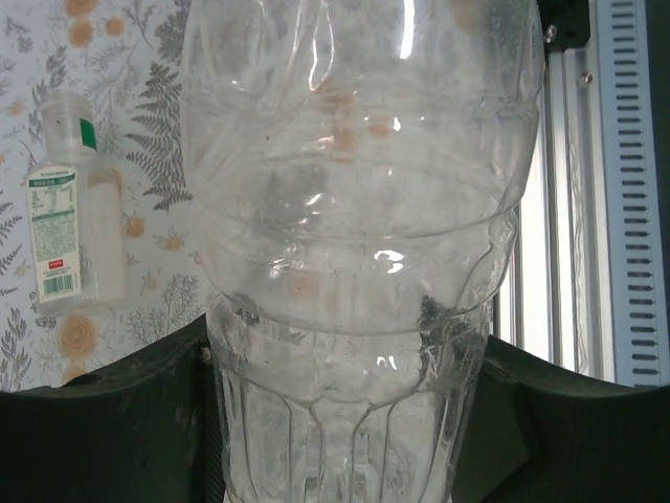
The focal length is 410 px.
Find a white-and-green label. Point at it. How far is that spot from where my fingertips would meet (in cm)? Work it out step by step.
Where the fingertips would meet: at (334, 304), depth ≈ 14.9 cm
White-and-green label: at (52, 186), depth ≈ 34.9 cm
Forward = object depth - fingertip depth = 34.9 - 14.9 = 20.0 cm
Right of the fingertips ≈ -24.0 cm
Down from the fingertips ≈ -7.6 cm
Distance = √(forward² + right² + down²) = √(20.0² + (-24.0)² + (-7.6)²) = 32.2 cm
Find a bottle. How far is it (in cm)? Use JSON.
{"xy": [73, 188], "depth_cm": 34.6}
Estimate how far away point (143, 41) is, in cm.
42.3
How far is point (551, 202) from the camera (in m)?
0.35
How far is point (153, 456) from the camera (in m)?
0.07
